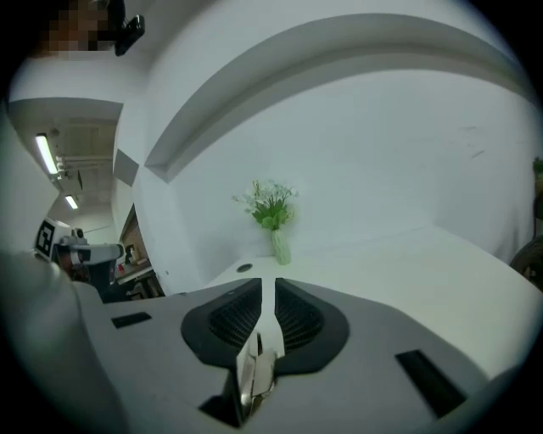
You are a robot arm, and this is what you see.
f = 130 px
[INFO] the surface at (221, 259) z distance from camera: 67.2 centimetres
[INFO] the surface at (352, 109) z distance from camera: 30.4 centimetres
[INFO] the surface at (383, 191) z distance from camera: 32.5 centimetres
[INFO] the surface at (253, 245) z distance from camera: 56.2 centimetres
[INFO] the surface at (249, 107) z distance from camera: 43.9 centimetres
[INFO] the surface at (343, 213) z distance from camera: 38.9 centimetres
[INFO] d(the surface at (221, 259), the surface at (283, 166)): 58.3 centimetres
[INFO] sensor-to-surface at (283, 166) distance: 43.9 centimetres
